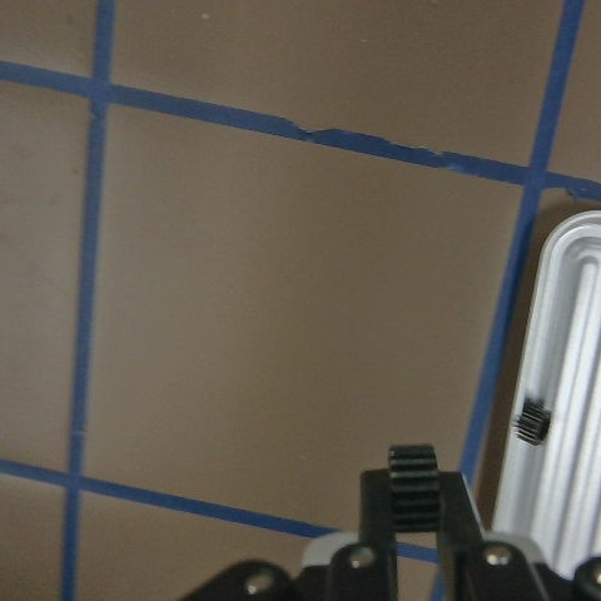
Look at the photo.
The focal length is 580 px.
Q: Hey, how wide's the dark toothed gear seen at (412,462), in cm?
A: About 1.2 centimeters.
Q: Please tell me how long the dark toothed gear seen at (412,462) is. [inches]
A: About 0.8 inches.
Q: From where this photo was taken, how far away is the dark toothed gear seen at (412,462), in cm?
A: About 14.6 centimeters.
